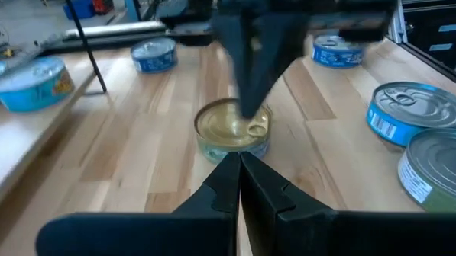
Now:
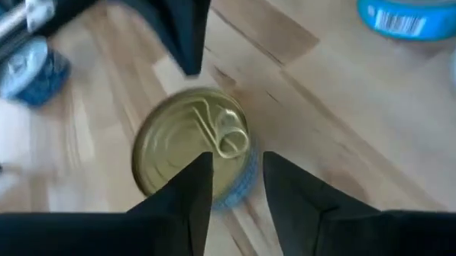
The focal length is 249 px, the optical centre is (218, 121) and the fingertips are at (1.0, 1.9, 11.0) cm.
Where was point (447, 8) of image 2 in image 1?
[410, 125]
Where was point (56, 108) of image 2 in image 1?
[156, 79]
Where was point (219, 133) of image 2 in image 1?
[253, 123]
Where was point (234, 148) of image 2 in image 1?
[258, 131]
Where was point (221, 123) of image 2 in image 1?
[255, 121]
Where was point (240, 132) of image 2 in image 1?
[264, 128]
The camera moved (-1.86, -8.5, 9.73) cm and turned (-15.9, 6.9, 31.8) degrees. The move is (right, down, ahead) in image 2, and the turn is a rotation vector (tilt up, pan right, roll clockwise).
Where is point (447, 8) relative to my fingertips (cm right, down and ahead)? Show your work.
In image 1: (410, 125)
Lens distortion: small
Without the rotation = (410, 125) rotated by (15.9, -6.9, -31.8) degrees = (337, -37)
Parallax in x = 337 - 447 = -110 px
Pixels from centre = 337 - 218 = 119 px
Depth = (focal length * move right - pixels from centre * move ahead) / parallax = (249 * (-1.86) - 119 * 9.73) / (-110) = (-463.14 - 1157.87) / (-110) = -1621.01 / (-110) = 14.7 cm
Right of the camera: about 13.7 cm
Down from the camera: about -6.8 cm
Offset = (right, down, depth) - fingertips = (13.7, -6.8, 14.7) - (1.0, 1.9, 11.0) = (12.7, -8.7, 3.7) cm
Between the fingers? no
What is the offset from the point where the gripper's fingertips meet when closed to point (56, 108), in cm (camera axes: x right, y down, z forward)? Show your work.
In image 1: (156, 79)
Lens distortion: small
Without the rotation = (156, 79) rotated by (15.9, -6.9, -31.8) degrees = (84, 57)
Parallax in y = 57 - 108 = -51 px
Pixels from centre = 57 - 121 = -64 px
Depth = (focal length * move down - pixels from centre * move ahead) / parallax = (249 * (-8.5) - (-64) * 9.73) / (-51) = (-2116.5 - (-622.72)) / (-51) = -1493.78 / (-51) = 29.3 cm
Right of the camera: about -19.2 cm
Down from the camera: about -1.5 cm
Offset = (right, down, depth) - fingertips = (-19.2, -1.5, 29.3) - (1.0, 1.9, 11.0) = (-20.2, -3.4, 18.3) cm
Between the fingers? no
